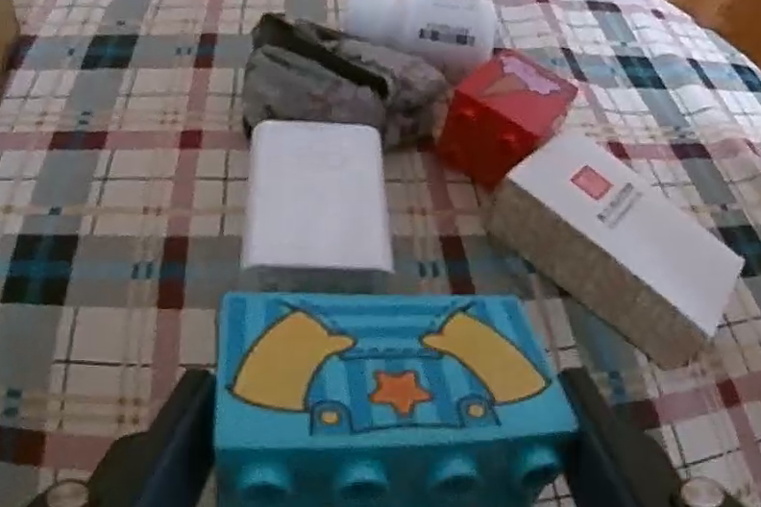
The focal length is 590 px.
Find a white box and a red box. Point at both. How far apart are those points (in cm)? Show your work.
White box: pixel (317, 215), depth ≈ 15.0 cm
Red box: pixel (509, 107), depth ≈ 18.0 cm
Difference in the image plane ≈ 6.7 cm
Depth difference = 18.0 - 15.0 = 3.0 cm
Straight-line distance = √(difference in the image plane² + depth difference²) = √(6.7² + 3.0²) = 7.3 cm
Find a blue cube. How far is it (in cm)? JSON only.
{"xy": [365, 419], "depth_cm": 9.2}
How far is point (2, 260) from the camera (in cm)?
14.8
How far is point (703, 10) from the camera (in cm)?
59.2
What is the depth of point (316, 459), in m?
0.09
